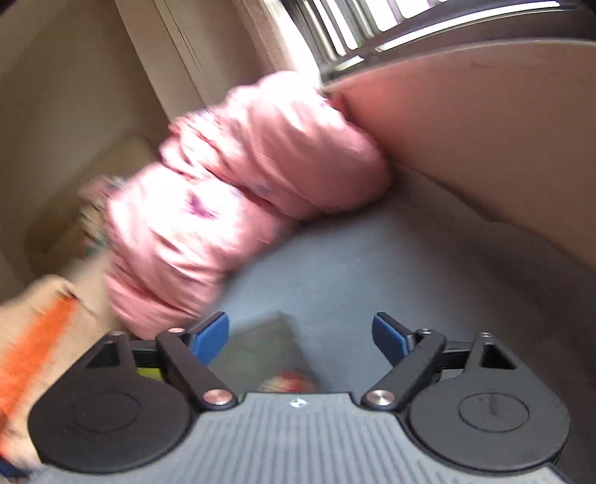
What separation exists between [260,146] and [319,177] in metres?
0.15

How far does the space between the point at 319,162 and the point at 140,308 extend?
535 millimetres

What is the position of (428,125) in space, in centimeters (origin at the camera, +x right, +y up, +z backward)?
(22.4, 23.1, -42.2)

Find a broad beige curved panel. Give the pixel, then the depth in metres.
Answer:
[484, 123], 0.278 metres

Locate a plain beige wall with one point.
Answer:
[75, 82]

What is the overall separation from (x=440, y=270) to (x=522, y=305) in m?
0.15

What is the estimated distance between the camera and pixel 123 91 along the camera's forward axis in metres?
1.33

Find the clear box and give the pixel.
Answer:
(260, 353)

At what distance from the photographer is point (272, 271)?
64.2 cm

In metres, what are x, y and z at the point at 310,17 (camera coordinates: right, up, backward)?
(0.029, 0.888, -0.759)

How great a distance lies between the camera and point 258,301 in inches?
22.66

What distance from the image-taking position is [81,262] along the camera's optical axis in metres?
1.31

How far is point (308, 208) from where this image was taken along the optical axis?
2.288 ft

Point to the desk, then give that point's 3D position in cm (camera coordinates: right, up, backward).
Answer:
[354,268], at (9.7, -2.6, -51.6)

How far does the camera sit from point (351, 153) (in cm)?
56.4

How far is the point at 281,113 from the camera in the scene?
0.54 metres

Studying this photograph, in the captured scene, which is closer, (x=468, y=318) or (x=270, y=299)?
(x=468, y=318)

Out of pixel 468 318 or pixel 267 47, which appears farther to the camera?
pixel 267 47

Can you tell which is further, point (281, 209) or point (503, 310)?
point (281, 209)

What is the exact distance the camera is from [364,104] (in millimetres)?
635

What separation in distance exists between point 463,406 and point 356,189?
24.45 inches
